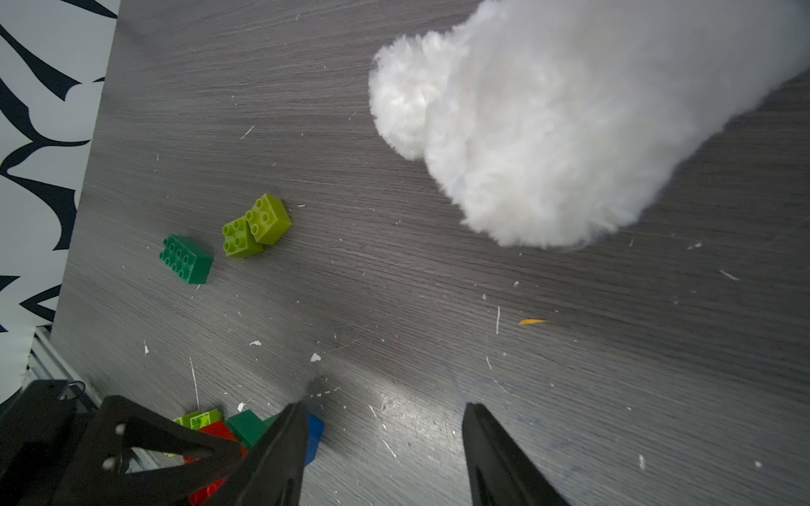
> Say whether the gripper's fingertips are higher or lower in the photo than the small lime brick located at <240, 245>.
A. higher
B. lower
B.
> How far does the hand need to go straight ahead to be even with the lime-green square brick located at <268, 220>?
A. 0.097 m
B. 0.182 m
B.
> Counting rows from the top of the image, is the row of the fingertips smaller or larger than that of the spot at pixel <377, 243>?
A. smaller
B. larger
B.
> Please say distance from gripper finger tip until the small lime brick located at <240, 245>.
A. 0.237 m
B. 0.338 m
A.
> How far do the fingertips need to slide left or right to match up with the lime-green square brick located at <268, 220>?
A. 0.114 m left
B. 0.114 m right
A.
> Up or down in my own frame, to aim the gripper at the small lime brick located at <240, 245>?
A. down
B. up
A.
